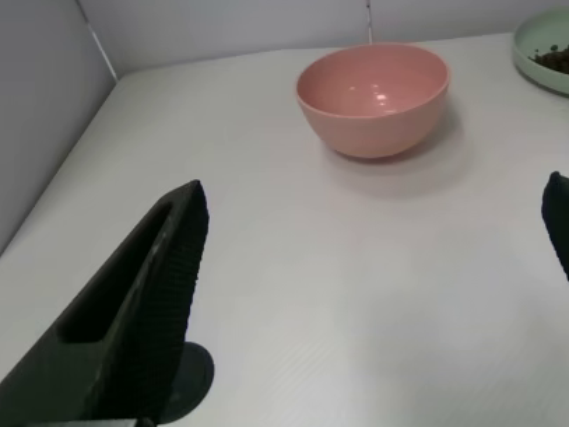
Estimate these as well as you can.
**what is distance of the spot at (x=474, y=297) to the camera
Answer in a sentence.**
The z-distance from the camera to the spot at (x=474, y=297) is 12.0 in.

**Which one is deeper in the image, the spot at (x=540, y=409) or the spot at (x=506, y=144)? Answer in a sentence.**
Comparing the spot at (x=506, y=144) with the spot at (x=540, y=409), the object at greater depth is the spot at (x=506, y=144).

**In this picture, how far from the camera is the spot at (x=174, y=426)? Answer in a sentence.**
Along the camera's viewing axis, the spot at (x=174, y=426) is 11.3 in out.

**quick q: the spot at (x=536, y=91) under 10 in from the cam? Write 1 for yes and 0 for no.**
0

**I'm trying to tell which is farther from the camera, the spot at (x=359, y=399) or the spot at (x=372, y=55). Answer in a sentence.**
In terms of distance to the camera, between the spot at (x=359, y=399) and the spot at (x=372, y=55) the larger belongs to the spot at (x=372, y=55).

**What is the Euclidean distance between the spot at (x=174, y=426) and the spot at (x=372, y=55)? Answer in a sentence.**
Measured point to point, the spot at (x=174, y=426) and the spot at (x=372, y=55) are 15.4 in apart.

